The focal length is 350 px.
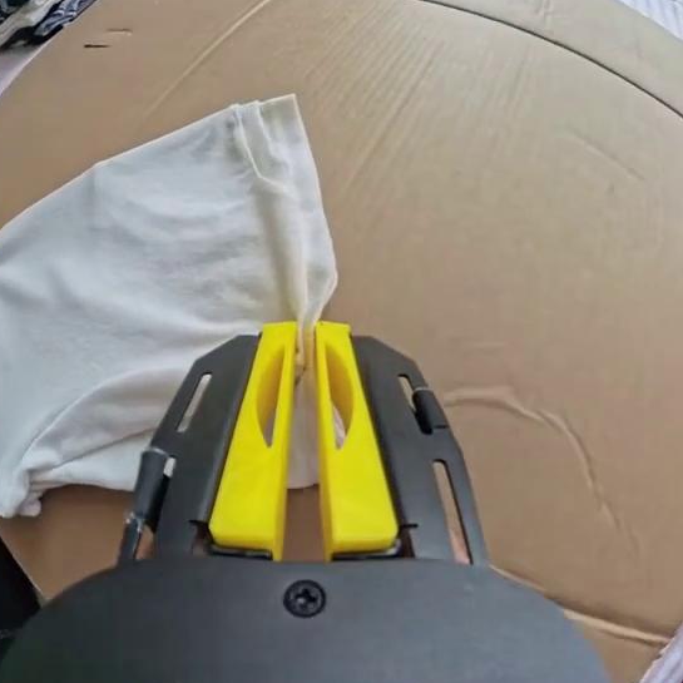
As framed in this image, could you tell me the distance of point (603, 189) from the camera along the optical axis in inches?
10.76

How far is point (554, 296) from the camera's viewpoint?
25.6cm

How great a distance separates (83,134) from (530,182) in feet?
1.815

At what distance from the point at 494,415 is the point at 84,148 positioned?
55.3 centimetres

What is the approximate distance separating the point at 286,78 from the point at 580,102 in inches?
13.49

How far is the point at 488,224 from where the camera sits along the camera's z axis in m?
0.273

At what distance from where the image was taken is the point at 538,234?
267mm

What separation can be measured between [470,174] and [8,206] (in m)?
0.601

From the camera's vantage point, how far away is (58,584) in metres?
0.238

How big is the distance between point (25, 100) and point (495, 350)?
34.60 inches

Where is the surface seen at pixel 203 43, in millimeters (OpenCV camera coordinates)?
(-188, -431, 371)

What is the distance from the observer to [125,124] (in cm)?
34.6

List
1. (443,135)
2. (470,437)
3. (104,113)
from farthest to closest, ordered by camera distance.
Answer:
1. (104,113)
2. (443,135)
3. (470,437)

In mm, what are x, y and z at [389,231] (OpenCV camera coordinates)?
(40, -89, 278)

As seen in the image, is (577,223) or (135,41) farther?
(135,41)

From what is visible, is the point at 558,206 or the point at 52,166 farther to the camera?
the point at 52,166

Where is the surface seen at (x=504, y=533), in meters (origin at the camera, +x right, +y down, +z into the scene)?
(0.120, 0.138, 0.222)

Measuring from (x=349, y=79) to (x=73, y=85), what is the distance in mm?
494

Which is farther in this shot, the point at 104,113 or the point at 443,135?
the point at 104,113

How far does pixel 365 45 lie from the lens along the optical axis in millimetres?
337

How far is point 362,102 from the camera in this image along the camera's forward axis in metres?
0.314

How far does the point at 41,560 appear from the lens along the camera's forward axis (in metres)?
0.245

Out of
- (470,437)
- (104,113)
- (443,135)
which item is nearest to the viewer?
(470,437)
